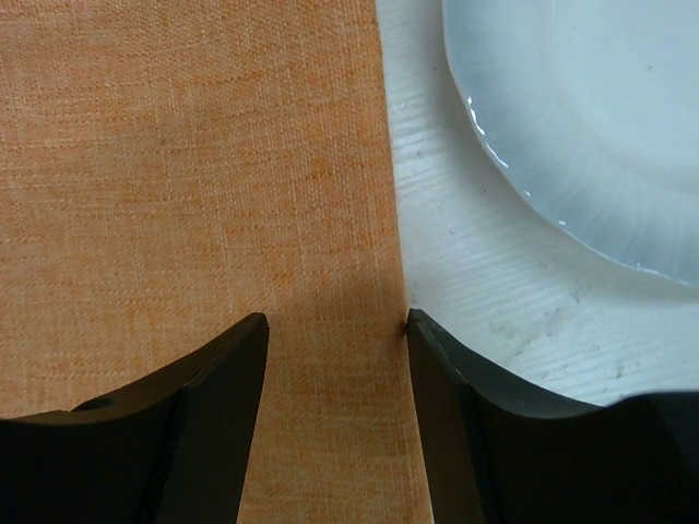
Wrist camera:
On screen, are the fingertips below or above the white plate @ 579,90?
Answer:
below
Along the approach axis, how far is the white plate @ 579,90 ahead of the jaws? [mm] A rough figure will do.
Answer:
71
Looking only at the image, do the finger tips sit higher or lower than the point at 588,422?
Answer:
higher
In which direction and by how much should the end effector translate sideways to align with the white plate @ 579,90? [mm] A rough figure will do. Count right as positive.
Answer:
+91
